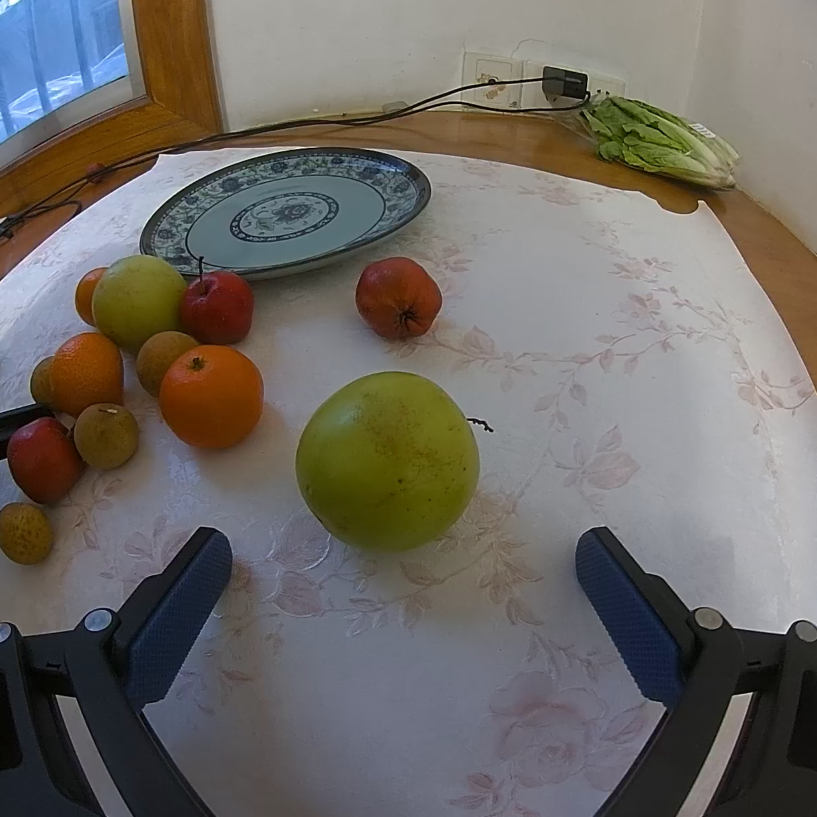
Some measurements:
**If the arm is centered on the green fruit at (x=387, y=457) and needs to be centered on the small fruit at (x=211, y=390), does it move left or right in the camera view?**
left

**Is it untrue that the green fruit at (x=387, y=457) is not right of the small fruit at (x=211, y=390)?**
yes

